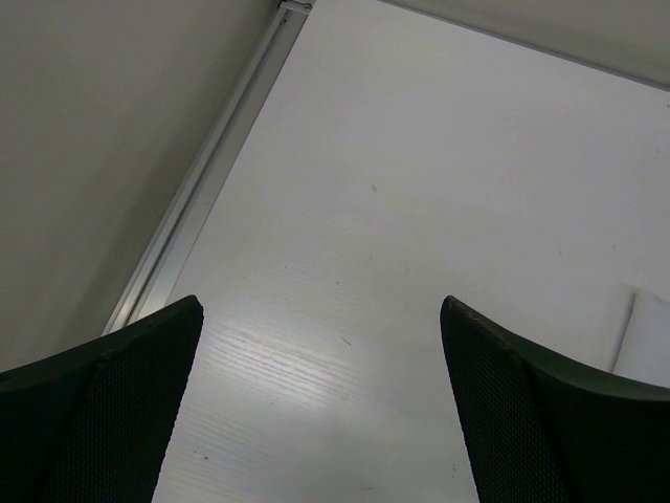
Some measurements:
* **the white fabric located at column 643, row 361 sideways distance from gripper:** 31.6 centimeters to the right
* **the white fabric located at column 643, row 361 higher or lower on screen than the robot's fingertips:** lower
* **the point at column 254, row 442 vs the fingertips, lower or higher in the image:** lower
